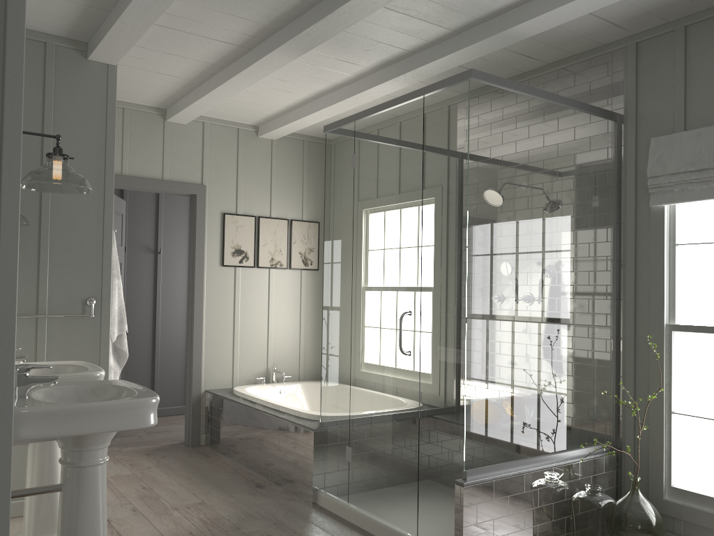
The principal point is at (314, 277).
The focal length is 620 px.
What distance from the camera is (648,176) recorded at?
3305mm

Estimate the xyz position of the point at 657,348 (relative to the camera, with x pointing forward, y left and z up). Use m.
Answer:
(3.29, -1.83, -0.38)

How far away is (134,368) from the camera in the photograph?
20.4ft

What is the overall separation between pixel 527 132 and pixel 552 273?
733 mm

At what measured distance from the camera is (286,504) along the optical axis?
3779 mm

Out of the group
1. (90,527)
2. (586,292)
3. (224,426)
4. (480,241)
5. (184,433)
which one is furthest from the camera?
(184,433)

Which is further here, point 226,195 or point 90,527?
point 226,195

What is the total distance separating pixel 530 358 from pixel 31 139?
3010mm

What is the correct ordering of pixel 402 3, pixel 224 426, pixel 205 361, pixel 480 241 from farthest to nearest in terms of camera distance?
pixel 205 361
pixel 224 426
pixel 402 3
pixel 480 241

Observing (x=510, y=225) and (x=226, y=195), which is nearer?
(x=510, y=225)

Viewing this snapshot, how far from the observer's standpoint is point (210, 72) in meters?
4.20

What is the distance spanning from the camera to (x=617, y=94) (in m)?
3.53

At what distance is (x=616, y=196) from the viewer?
349cm

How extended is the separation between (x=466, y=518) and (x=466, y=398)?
0.53 meters

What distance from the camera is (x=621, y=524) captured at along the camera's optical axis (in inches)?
122

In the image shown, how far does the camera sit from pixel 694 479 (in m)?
3.14

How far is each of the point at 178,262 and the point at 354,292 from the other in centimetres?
333

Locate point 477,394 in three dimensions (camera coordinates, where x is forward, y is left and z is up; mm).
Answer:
(2884, -764, -547)

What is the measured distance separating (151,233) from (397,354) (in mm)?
3811

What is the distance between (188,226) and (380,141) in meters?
3.55

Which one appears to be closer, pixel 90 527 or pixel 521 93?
pixel 90 527

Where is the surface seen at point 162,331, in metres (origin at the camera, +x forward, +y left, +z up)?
(6.36, 1.57, -0.55)

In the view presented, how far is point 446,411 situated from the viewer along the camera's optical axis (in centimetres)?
294
